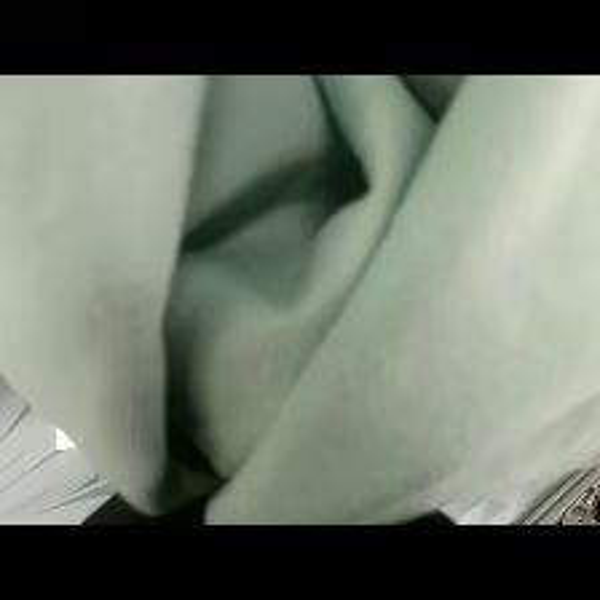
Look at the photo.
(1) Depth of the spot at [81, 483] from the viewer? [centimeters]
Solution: 17.2cm.
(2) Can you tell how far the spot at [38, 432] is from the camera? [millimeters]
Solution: 157mm.
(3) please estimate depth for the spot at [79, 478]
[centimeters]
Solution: 17.1cm.
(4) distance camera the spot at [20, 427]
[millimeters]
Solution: 154mm.
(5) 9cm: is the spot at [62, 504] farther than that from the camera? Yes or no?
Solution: Yes.
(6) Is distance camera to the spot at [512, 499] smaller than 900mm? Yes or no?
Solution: Yes.
